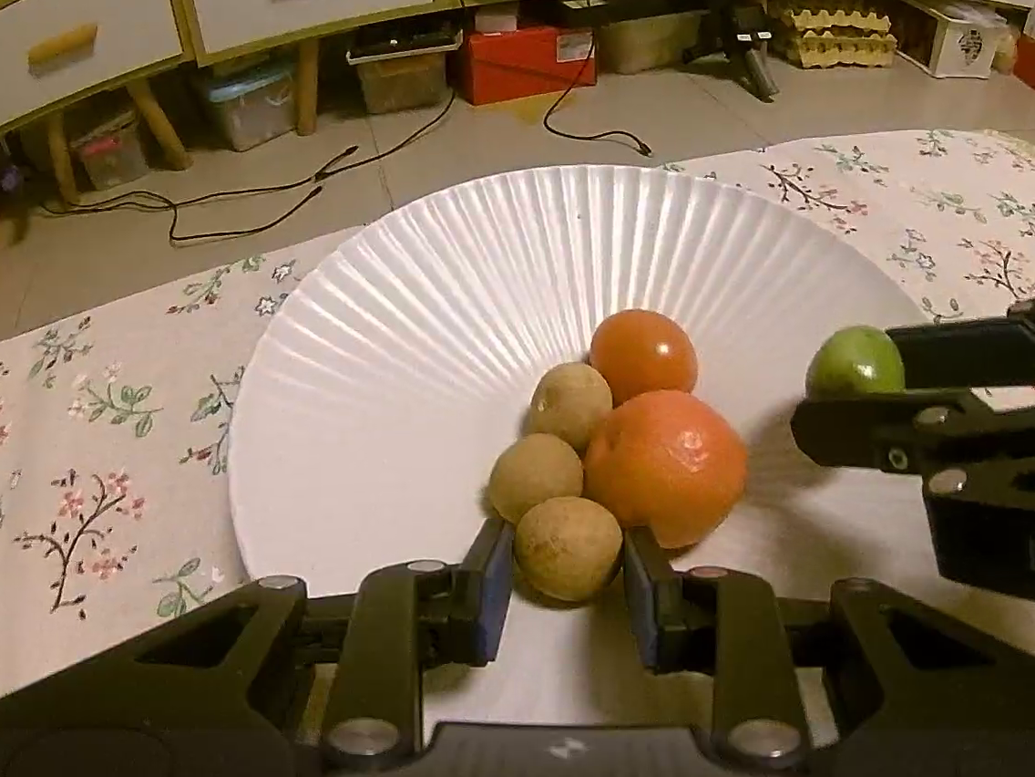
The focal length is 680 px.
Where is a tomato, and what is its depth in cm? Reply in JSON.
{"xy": [644, 353], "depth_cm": 20.0}
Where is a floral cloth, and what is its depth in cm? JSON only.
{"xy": [41, 453], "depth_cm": 20.0}
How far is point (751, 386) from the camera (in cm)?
21.5
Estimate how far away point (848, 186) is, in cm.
30.9
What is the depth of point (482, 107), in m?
1.057
